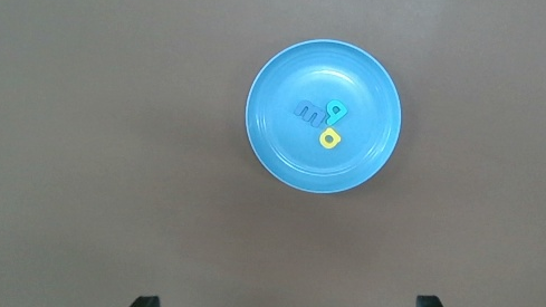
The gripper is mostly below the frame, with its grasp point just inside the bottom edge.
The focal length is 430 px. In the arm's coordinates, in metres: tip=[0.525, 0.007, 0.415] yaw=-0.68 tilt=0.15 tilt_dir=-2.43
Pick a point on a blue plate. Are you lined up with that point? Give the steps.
Blue plate: pixel (322, 103)
Going straight down, the gripper lands at: (317, 115)
Gap right in the image ≈ 0.007 m
Gap up in the image ≈ 0.016 m
Image right, in the arm's axes = (cos(yaw), sin(yaw)) = (cos(-0.68), sin(-0.68)) = (0.778, -0.629)
Image up, in the arm's axes = (-sin(yaw), cos(yaw)) = (0.629, 0.778)
Move = gap right * image right + gap up * image up = 0.007 * (0.778, -0.629) + 0.016 * (0.629, 0.778) = (0.016, 0.008) m
New position = tip + move = (0.525, 0.007) + (0.016, 0.008) = (0.541, 0.015) m
Length of the move = sqrt(0.016^2 + 0.008^2) = 0.018 m
Lined up (within 0.02 m)? 0.018 < 0.02, so yes
